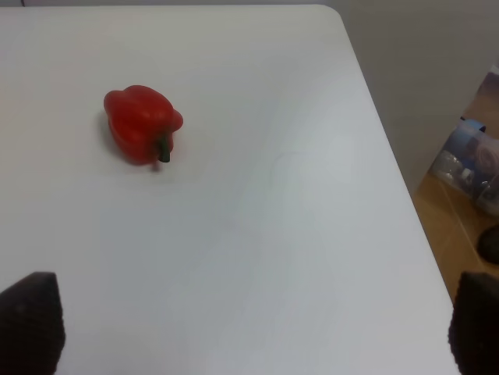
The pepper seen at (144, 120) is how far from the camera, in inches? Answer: 15.7 inches.
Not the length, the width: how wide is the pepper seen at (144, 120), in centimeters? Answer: 6.3 centimeters.
